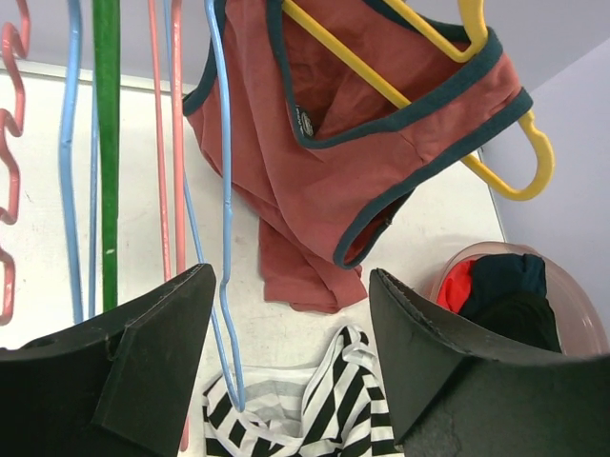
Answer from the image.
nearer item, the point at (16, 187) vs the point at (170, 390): The point at (170, 390).
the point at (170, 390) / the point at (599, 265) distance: 34.8 in.
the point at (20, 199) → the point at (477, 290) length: 28.0 in.
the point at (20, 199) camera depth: 19.7 in.
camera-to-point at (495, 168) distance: 36.8 in.
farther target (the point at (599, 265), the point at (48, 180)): The point at (599, 265).
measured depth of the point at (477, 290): 25.3 in.
